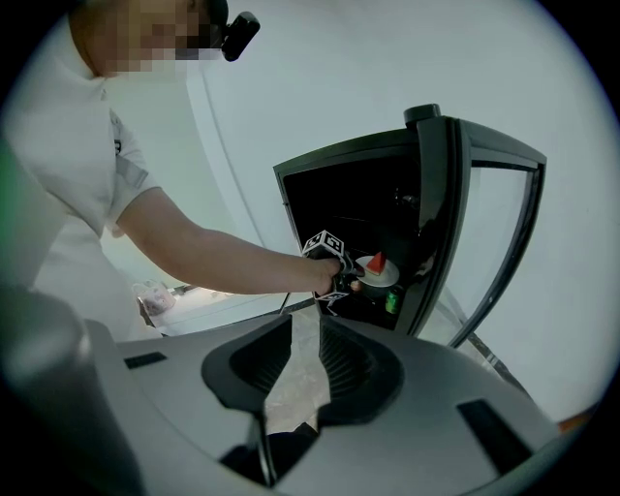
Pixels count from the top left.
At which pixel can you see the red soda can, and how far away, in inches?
There isn't a red soda can in this view.
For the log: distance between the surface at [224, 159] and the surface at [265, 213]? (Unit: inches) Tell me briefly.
The surface at [224, 159] and the surface at [265, 213] are 14.6 in apart.
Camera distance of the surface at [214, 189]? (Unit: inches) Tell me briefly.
The camera sees the surface at [214, 189] at a depth of 28.9 in.
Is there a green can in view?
Yes
